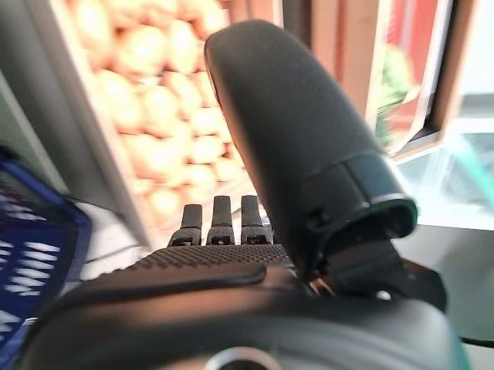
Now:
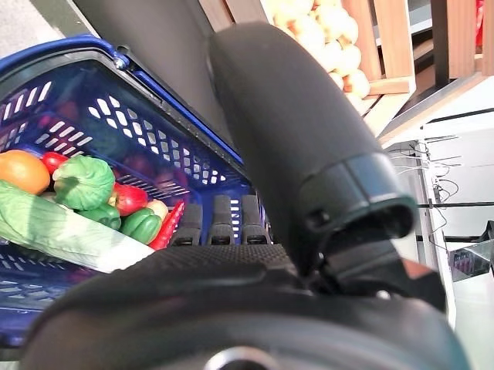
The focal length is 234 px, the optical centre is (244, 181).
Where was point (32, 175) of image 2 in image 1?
out of view
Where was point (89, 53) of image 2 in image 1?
out of view
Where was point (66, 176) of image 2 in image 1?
out of view
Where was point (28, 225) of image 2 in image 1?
out of view
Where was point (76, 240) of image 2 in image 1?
out of view
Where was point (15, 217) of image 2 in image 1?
out of view
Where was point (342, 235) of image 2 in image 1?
on the gripper
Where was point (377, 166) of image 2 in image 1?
on the gripper
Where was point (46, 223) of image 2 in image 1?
out of view
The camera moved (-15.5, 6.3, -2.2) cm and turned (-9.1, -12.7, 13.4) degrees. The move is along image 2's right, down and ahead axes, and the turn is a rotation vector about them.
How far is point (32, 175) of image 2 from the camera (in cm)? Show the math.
Same point in image 1: out of view, so can't triangulate
Depth by eye ≈ 33.1 cm
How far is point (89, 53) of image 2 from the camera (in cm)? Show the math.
Same point in image 1: out of view, so can't triangulate
Depth by eye ≈ 21.5 cm
